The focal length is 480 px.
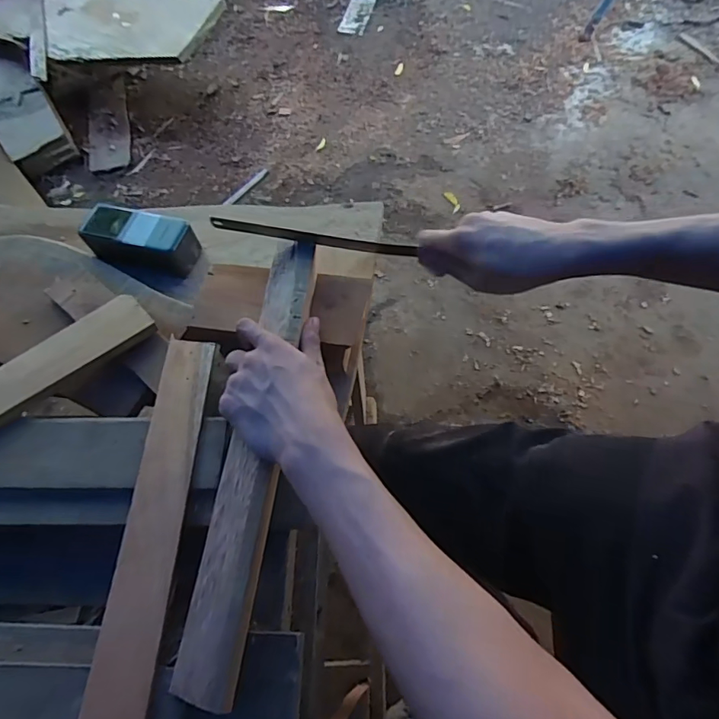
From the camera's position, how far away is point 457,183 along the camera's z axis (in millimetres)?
1553

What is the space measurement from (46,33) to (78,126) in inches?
14.87

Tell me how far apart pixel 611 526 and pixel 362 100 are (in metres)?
1.77

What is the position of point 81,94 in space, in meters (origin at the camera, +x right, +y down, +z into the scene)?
(-1.002, -0.956, 1.743)

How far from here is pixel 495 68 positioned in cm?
183.9

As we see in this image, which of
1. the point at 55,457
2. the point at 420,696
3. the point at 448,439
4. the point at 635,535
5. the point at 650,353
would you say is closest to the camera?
the point at 420,696

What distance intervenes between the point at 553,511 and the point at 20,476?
0.48m

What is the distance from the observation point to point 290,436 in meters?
0.36

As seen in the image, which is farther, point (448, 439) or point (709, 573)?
point (448, 439)

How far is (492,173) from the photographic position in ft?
5.16

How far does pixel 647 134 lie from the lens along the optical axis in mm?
1608

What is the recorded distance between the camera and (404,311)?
132.8 cm

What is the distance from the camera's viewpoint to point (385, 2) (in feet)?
6.84

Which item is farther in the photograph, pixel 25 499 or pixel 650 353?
pixel 650 353

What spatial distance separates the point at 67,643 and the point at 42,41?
1.63 meters

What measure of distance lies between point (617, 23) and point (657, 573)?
233.1 cm

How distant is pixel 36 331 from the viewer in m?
0.55

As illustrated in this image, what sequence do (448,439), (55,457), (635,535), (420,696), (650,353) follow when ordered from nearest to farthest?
1. (420,696)
2. (635,535)
3. (55,457)
4. (448,439)
5. (650,353)

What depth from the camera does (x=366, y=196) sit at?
5.133 ft

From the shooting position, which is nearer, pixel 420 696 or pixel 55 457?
pixel 420 696

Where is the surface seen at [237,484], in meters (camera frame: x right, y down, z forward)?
(-0.100, 0.102, 0.393)

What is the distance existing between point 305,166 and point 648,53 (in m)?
1.41

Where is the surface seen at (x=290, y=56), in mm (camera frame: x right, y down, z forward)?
(-276, -1213, 1934)
